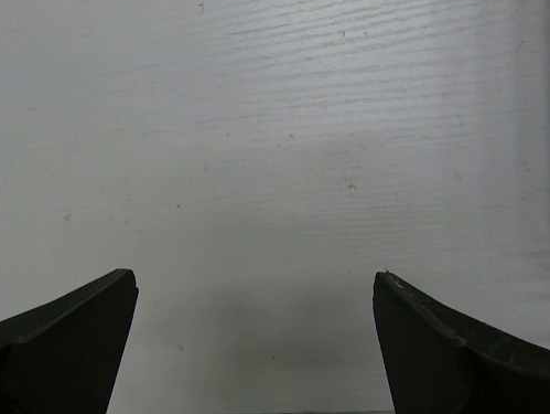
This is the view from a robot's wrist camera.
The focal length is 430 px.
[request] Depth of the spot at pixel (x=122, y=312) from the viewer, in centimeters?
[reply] Around 13.7 centimeters
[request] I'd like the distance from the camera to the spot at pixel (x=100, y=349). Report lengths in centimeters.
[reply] Around 11.9 centimeters
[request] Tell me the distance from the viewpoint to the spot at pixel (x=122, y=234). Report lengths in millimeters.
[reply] Around 254 millimeters
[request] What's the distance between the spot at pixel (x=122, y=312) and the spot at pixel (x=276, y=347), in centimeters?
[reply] Around 13.3 centimeters
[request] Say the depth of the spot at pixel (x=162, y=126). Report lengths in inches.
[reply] Around 9.5 inches
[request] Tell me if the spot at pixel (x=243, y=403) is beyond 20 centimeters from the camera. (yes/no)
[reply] Yes
